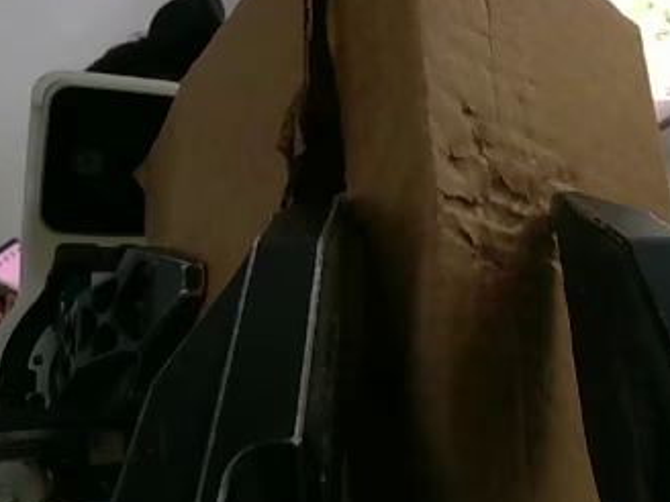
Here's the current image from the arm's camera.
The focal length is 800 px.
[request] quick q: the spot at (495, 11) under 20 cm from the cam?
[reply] yes
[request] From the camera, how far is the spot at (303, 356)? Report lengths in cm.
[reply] 6.8 cm
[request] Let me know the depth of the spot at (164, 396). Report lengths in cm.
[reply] 6.8 cm
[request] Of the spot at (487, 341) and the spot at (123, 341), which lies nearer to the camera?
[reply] the spot at (487, 341)
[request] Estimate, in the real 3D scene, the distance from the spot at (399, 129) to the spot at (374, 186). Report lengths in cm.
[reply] 0.8 cm
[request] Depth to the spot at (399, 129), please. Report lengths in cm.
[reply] 9.5 cm
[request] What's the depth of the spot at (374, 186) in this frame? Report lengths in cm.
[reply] 9.8 cm
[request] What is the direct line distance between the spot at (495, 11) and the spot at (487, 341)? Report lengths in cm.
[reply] 4.6 cm
